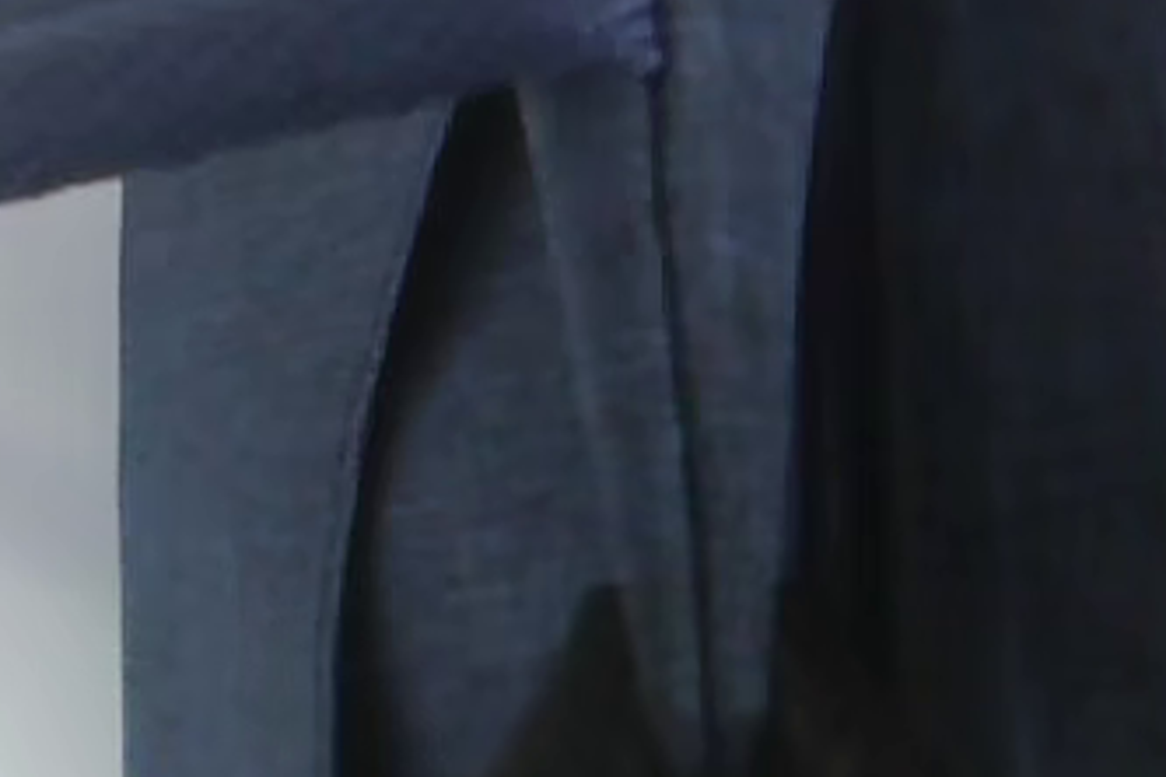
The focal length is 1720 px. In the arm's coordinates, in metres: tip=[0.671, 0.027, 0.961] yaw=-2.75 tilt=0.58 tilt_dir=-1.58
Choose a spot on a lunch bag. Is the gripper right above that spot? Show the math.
Lunch bag: pixel (950, 344)
Spot straight below the gripper: (433, 611)
Offset right in the picture ≈ 0.014 m
Offset up in the picture ≈ 0.024 m
Picture right, in the arm's axes = (cos(yaw), sin(yaw)) = (cos(-2.75), sin(-2.75)) = (-0.924, -0.382)
Picture up, in the arm's axes = (-sin(yaw), cos(yaw)) = (0.382, -0.924)
Move = offset right × picture right + offset up × picture up = 0.014 × (-0.924, -0.382) + 0.024 × (0.382, -0.924) = (-0.004, -0.028) m
Goal = tip + move = (0.671, 0.027) + (-0.004, -0.028) = (0.667, -0.001) m
Distance to move = √((-0.004)² + (-0.028)²) = 0.028 m
Lined up (within 0.02 m)? 0.028 ≥ 0.02, so no
